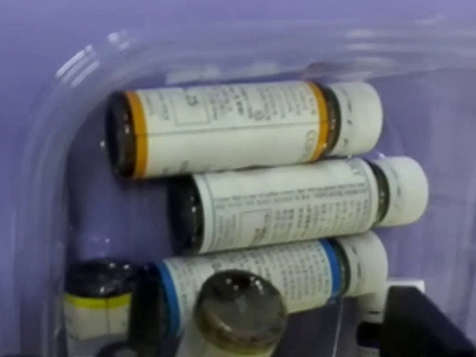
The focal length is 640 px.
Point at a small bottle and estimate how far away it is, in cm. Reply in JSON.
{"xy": [252, 124], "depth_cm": 17.1}
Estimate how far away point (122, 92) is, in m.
0.167
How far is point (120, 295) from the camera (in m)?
0.184
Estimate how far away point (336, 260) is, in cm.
19.8
